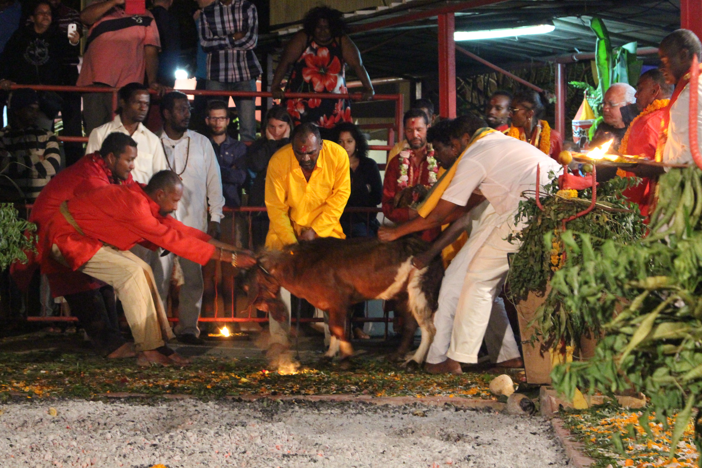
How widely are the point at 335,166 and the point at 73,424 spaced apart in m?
3.82

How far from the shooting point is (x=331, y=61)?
9234 millimetres

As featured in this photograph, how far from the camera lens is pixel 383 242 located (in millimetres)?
6816

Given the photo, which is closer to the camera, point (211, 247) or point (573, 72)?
point (211, 247)

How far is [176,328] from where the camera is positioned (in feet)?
27.3

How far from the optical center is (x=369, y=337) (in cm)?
888

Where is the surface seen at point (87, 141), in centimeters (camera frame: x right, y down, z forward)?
(-308, -108, 874)

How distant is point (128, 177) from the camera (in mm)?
7680

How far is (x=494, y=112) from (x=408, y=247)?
239 centimetres

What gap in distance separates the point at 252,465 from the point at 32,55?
690 cm

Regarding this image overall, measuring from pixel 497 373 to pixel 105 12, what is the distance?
6.19 metres

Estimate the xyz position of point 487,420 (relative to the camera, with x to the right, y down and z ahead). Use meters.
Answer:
(0.92, 1.26, 5.06)

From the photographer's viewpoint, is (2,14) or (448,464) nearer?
(448,464)

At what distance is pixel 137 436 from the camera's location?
14.9 feet

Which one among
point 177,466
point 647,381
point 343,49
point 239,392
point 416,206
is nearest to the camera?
point 647,381

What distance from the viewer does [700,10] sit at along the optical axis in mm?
6445

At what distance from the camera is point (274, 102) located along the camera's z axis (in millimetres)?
9969

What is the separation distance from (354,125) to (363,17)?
2134 millimetres

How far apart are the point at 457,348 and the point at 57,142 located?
5.20 m

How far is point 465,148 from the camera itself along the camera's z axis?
6.79 metres

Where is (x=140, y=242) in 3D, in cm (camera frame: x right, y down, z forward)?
(-208, 9, 740)

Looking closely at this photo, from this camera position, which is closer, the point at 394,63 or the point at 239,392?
the point at 239,392

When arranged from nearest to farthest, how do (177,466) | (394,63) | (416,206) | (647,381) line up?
(647,381) → (177,466) → (416,206) → (394,63)
